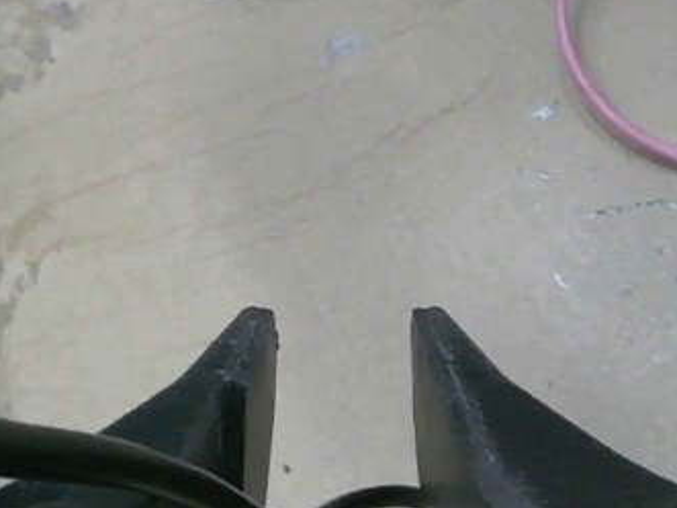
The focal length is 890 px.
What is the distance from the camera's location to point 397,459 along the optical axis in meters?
0.25

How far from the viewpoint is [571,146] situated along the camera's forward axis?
264 millimetres

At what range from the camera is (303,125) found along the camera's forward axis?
0.31m

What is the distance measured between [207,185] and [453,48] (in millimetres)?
99

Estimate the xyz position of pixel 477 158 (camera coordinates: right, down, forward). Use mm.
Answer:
(43, -30, 276)

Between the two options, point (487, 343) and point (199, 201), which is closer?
point (487, 343)

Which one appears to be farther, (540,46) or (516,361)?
(540,46)

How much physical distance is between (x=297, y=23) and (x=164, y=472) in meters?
0.28

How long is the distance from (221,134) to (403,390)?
0.417ft

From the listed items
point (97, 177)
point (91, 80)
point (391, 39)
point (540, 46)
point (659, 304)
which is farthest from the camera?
point (91, 80)

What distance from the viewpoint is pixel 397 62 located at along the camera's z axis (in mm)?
307

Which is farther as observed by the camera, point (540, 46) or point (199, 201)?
point (199, 201)

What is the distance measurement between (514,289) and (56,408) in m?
0.16

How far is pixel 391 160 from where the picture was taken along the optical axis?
29.0 centimetres

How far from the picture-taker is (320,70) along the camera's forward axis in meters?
0.32

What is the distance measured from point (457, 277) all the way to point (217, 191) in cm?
9.9

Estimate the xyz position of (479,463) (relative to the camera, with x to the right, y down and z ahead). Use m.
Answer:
(0.013, 0.019, 0.083)

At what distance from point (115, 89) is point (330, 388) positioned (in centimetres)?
17.2

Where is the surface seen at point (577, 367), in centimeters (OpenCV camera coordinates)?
(6.4, 3.0, 23.6)

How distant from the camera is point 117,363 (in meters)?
0.30

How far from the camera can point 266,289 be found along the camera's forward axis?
28.9 cm

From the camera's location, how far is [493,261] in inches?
10.20

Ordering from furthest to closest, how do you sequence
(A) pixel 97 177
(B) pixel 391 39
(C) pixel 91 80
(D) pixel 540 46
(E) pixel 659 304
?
(C) pixel 91 80, (A) pixel 97 177, (B) pixel 391 39, (D) pixel 540 46, (E) pixel 659 304
